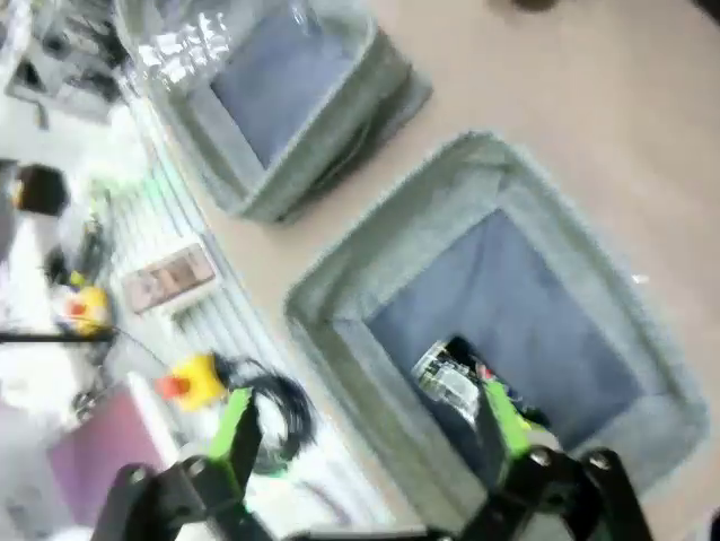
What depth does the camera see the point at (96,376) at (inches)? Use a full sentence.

The depth at the point at (96,376) is 28.4 inches.

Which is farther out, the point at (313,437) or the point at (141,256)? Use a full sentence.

Of the point at (313,437) and the point at (141,256), the one farther from the camera is the point at (141,256).

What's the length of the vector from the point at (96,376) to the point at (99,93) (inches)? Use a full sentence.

The vector from the point at (96,376) to the point at (99,93) has a length of 74.2 inches.

